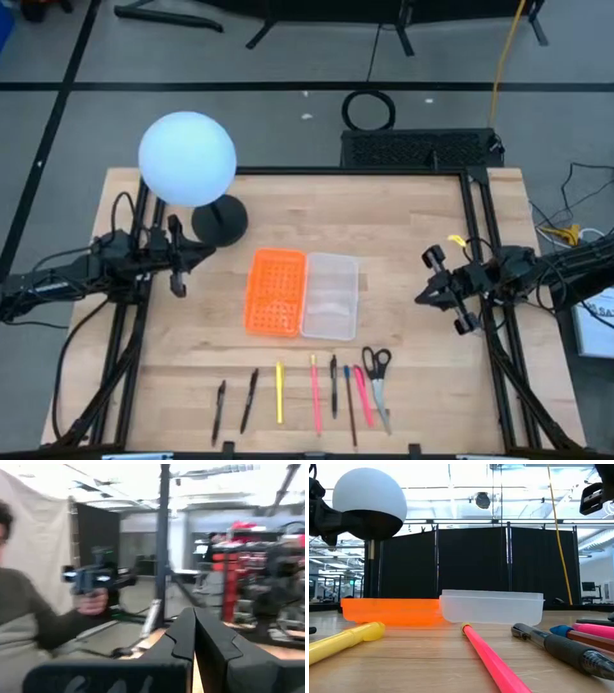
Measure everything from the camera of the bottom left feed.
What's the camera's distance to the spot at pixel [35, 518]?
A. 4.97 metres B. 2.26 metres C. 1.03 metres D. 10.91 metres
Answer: B
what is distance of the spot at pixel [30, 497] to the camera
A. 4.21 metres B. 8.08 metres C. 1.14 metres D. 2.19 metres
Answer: D
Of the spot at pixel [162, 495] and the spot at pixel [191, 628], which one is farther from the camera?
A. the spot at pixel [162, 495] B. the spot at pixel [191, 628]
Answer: A
